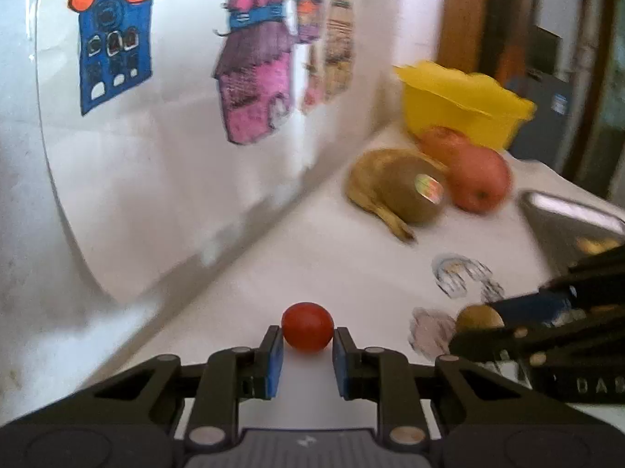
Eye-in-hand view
If this photo were printed on thin paper and viewed from the printed side, on which side would the brown kiwi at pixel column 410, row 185 be: right or left? -> right
Say someone nudges the brown kiwi straight toward the middle of the picture. Would it slide left or right? -> left
Would a depth camera at this viewpoint give the brown kiwi a lesser depth reading than the small red tomato at pixel column 308, row 326? -> no
Should the photographer's focus distance for the brown kiwi be set nearer or farther compared with that for the small red tomato at pixel column 308, row 326? -> farther
Scanning upward from the bottom edge of the image, which of the small red tomato at pixel column 308, row 326 or the brown kiwi do you hit first? -> the small red tomato
Sorting the brown kiwi and the small red tomato at pixel column 308, row 326 by pixel row counted from the top, largest first, which ends up first in the list: the brown kiwi or the small red tomato at pixel column 308, row 326? -> the small red tomato
